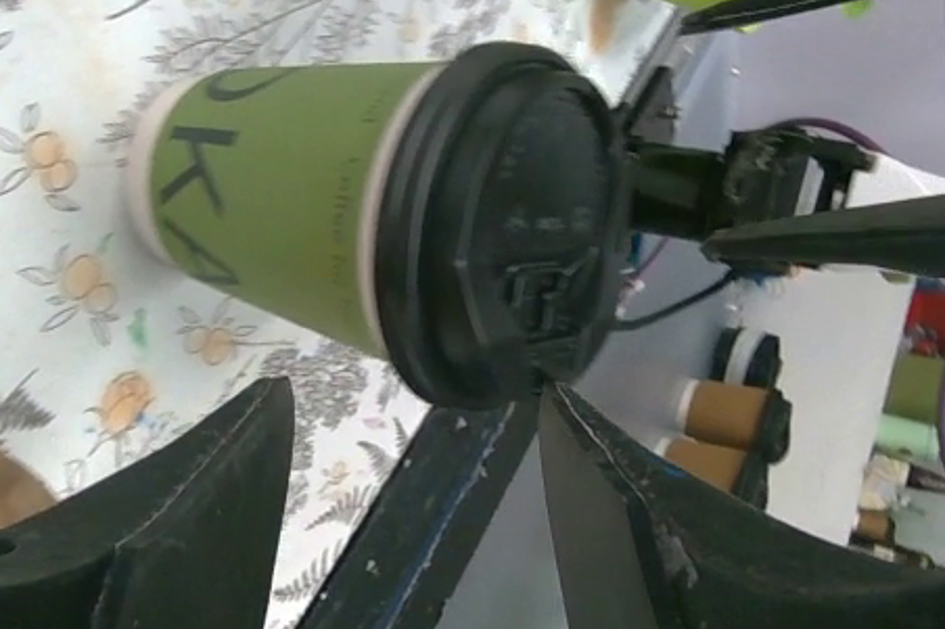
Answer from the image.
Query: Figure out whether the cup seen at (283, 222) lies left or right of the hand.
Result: left
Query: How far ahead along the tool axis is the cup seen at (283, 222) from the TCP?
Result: 2.1 in
